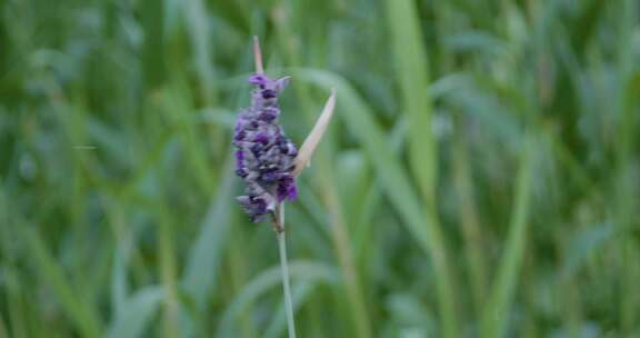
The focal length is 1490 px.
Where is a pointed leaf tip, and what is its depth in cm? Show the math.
Pixel: (315, 135)
Edges: (295, 176), (335, 89)
Apparent size = sqrt((335 - 295)^2 + (176 - 89)^2) = 96 px
Physical size ≈ 5.2 cm
Depth = focal length * physical size / apparent size = 1490 * 5.2 / 96 = 80.7 cm
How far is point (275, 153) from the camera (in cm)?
79.3
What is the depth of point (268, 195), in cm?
79.7
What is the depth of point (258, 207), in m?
0.796
